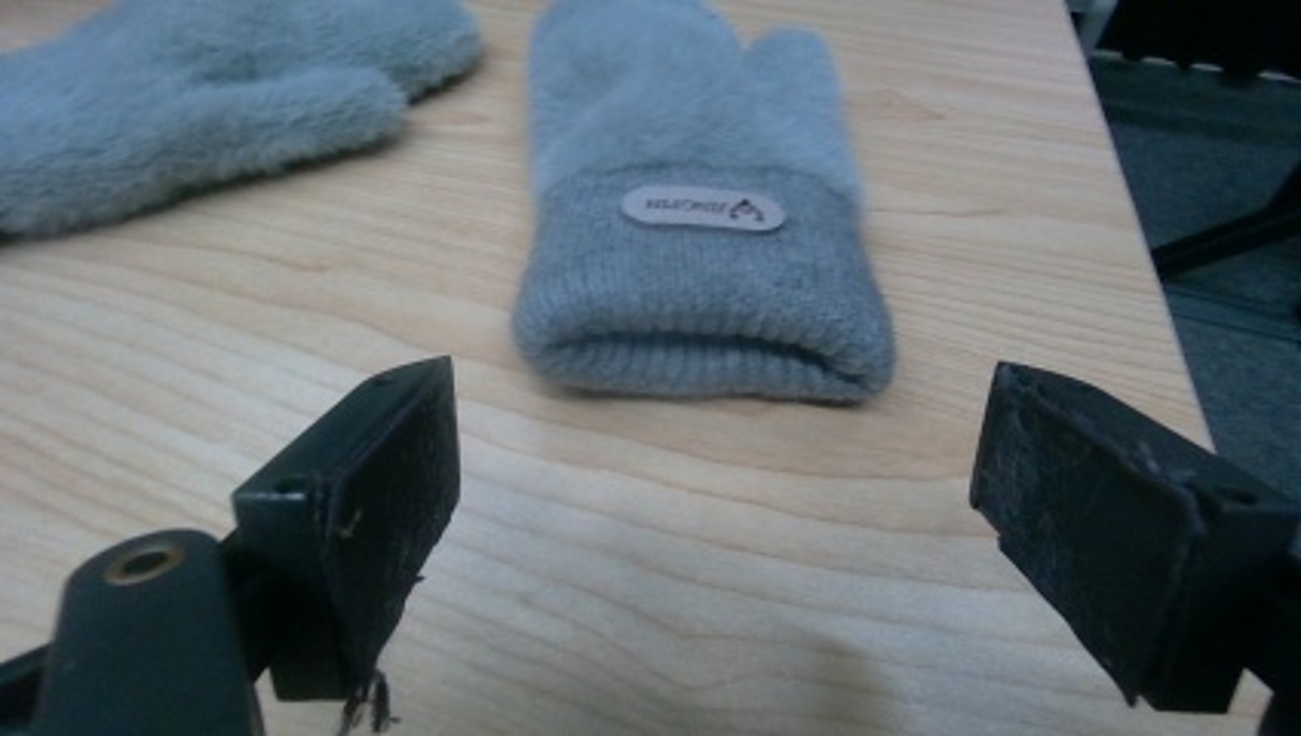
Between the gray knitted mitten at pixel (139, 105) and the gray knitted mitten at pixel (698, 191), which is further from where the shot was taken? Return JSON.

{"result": "gray knitted mitten at pixel (139, 105)"}

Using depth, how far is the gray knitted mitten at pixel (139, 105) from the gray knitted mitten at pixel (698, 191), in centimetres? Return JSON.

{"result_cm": 16.8}

